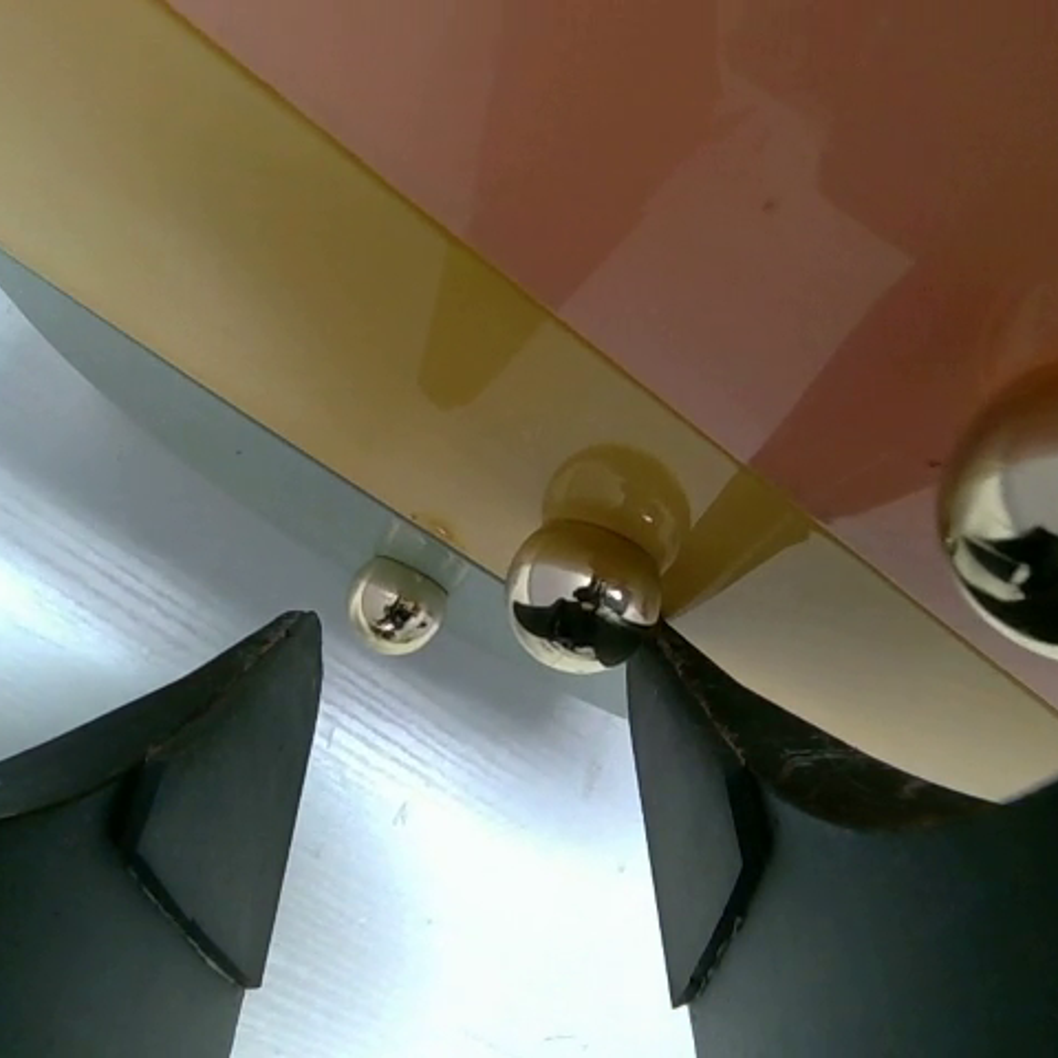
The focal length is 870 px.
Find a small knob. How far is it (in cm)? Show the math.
Location: (585, 589)
Edge pixels: (508, 597), (660, 597)
Size in pixels = 660 − 508 = 152 px
Actual size ≈ 2.3 cm
Depth = focal length × actual size ÷ size in pixels = 870 × 2.3 ÷ 152 = 13.2 cm
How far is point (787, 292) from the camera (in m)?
0.082
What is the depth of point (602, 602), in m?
0.127
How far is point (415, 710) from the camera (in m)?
0.259
